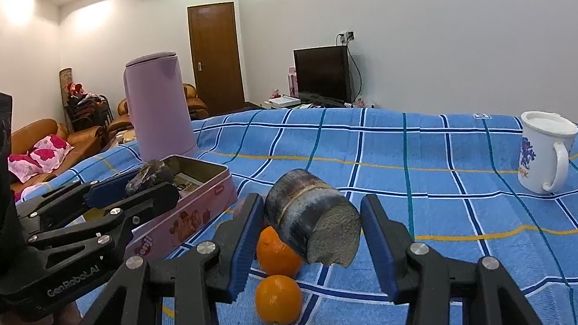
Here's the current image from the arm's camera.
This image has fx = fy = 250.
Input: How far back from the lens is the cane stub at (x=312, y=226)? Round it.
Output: Looks like 10 cm.
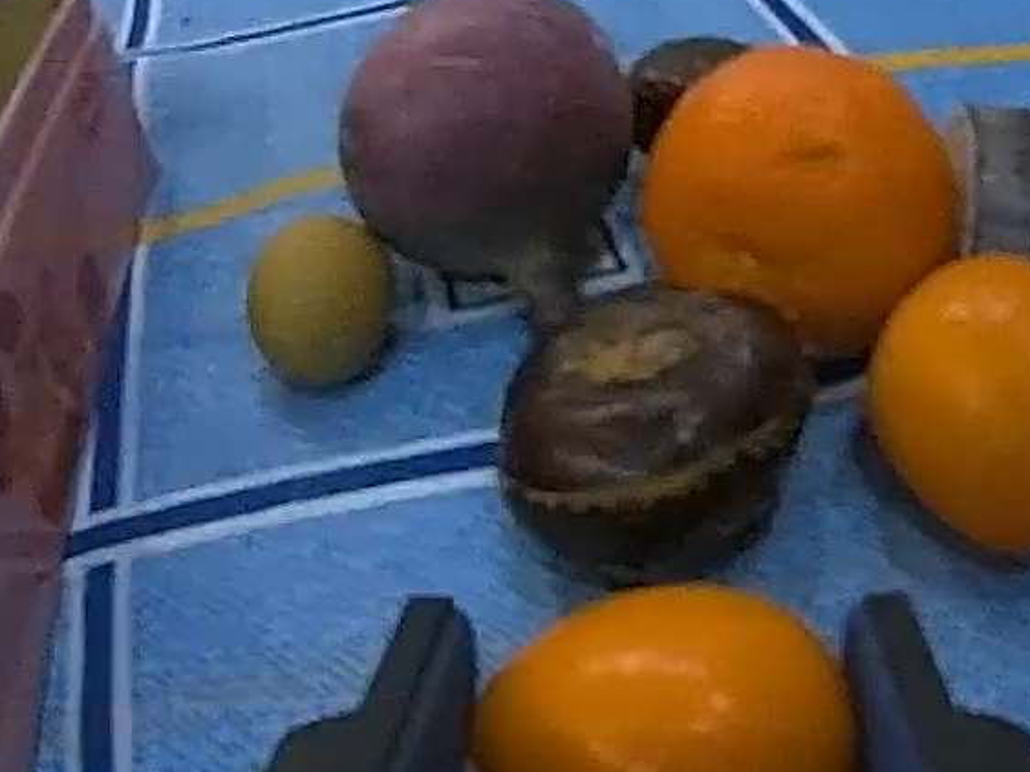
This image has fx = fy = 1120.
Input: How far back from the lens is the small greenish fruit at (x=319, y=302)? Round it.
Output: Looks like 17 cm.
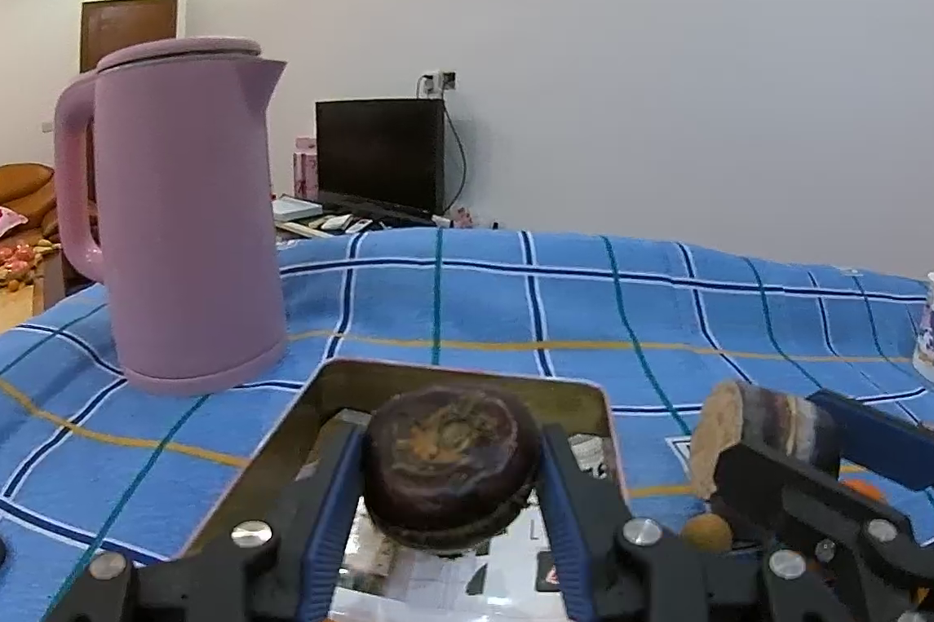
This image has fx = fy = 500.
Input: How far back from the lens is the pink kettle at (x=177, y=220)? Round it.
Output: Looks like 27 cm.
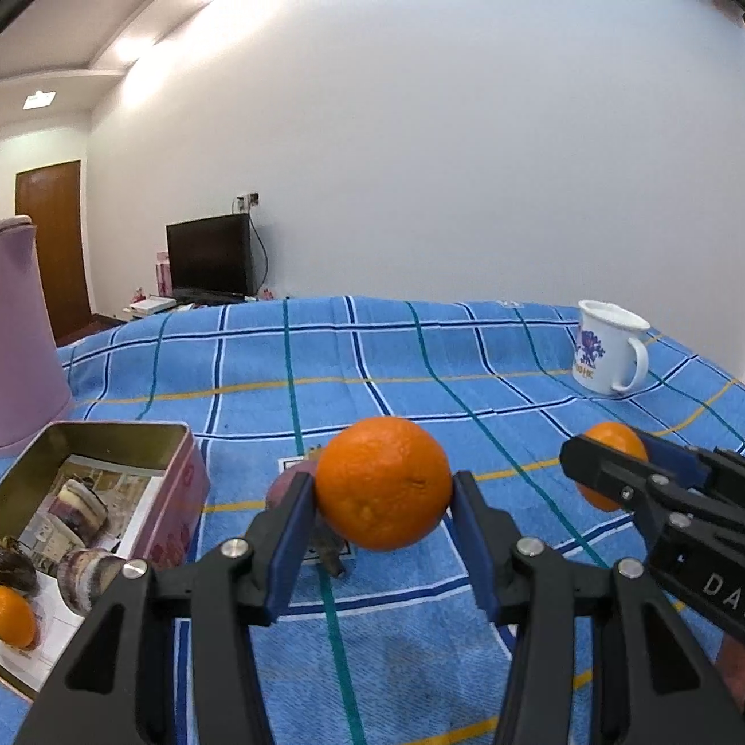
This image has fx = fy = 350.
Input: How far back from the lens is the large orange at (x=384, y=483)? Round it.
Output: Looks like 10 cm.
